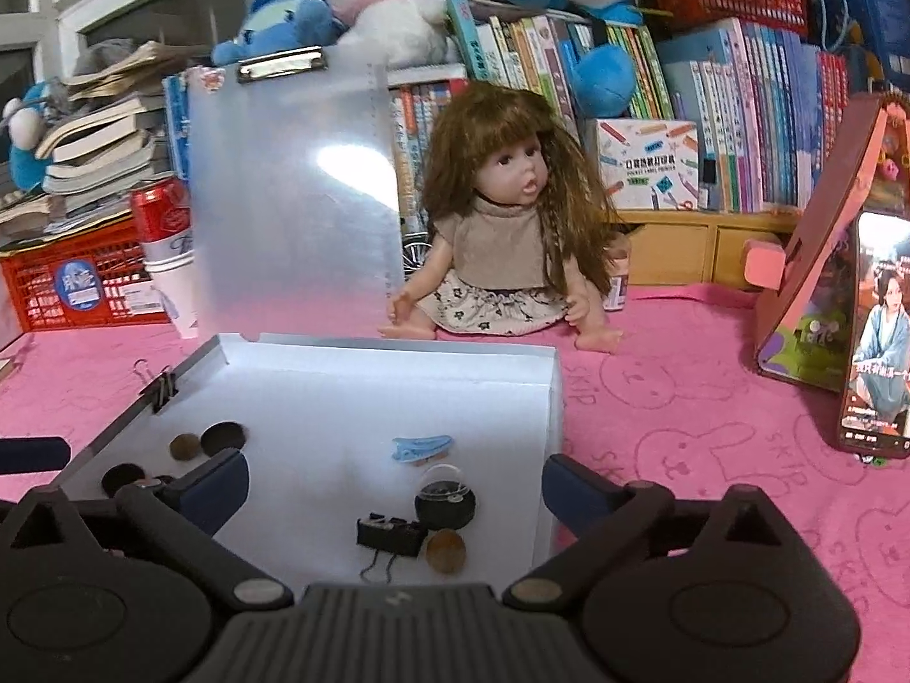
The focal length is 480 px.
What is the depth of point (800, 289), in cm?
26.7
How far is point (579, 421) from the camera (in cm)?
31.0
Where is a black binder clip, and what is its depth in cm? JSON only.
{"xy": [389, 534], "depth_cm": 22.7}
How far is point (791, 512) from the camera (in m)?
0.196
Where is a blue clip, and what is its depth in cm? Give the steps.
Pixel: (421, 448)
Edges: (394, 451), (450, 447)
Size in the image = sqrt((450 - 394)^2 + (451 - 447)^2) = 56 px
Actual size ≈ 3.5 cm
Distance from the camera = focal length * actual size / size in the image = 480 * 3.5 / 56 = 30.0 cm
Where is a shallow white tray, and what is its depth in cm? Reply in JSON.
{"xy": [393, 352], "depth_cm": 37.3}
